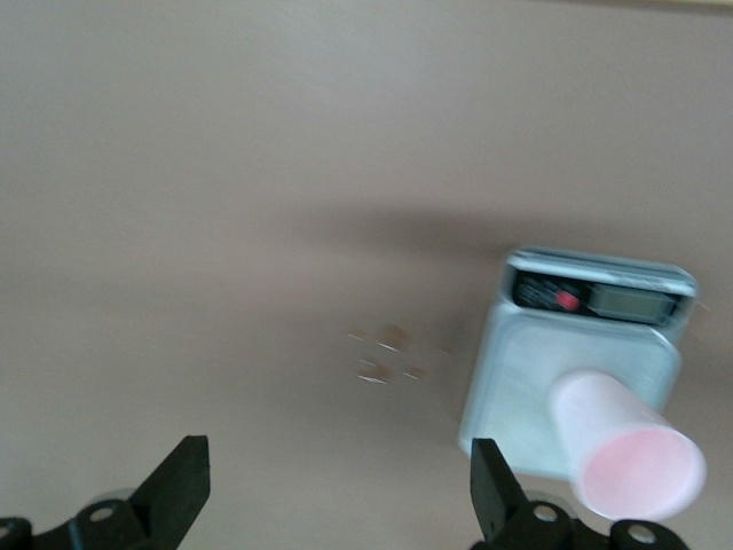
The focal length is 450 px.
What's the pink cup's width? 7.4 cm
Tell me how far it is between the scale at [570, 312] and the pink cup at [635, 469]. 11.7 cm
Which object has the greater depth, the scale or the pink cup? The scale
